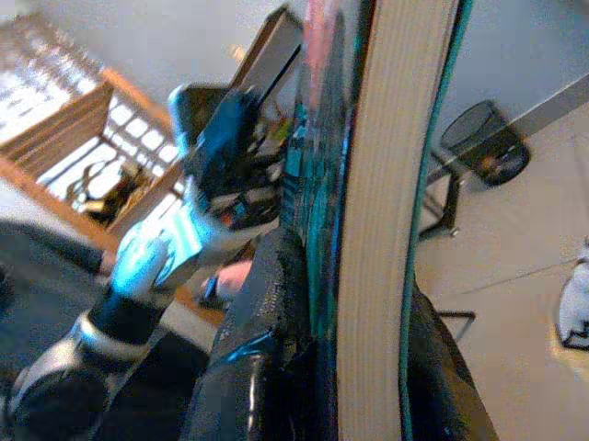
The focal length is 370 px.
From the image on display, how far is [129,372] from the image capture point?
33.2 centimetres

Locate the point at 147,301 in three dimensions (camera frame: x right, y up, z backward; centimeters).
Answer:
(-12.1, -6.8, -30.5)

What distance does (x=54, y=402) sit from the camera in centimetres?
28.4

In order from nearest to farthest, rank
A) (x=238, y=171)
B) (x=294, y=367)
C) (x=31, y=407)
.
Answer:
(x=294, y=367) → (x=238, y=171) → (x=31, y=407)

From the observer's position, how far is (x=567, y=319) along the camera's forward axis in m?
0.419

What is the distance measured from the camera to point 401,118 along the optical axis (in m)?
0.056

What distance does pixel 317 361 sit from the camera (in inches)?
2.37

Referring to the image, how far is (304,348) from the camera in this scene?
6.1cm

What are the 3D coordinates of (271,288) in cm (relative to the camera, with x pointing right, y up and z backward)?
(-0.4, -1.2, -6.6)

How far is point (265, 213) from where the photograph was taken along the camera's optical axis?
238 millimetres

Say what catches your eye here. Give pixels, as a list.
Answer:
- white page block [383, 230]

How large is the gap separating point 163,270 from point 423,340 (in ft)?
0.858

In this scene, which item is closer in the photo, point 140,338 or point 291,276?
point 291,276

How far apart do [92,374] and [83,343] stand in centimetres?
2.6

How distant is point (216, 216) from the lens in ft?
0.785

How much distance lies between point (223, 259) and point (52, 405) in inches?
6.70

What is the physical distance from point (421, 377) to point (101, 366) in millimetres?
323

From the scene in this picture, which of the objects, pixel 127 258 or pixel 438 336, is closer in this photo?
pixel 438 336
